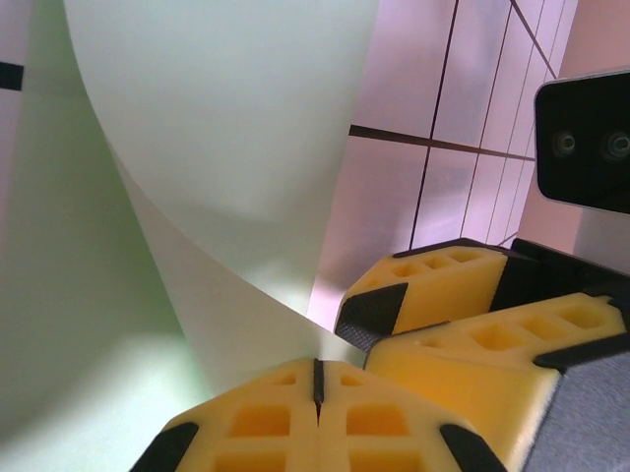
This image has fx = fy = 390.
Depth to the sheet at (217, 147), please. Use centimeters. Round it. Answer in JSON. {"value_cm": 10}
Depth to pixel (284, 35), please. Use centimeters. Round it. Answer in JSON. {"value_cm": 11}
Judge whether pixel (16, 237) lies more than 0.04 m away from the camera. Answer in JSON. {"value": true}
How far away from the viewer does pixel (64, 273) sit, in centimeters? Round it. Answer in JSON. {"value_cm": 8}
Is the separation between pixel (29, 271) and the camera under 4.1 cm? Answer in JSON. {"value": false}
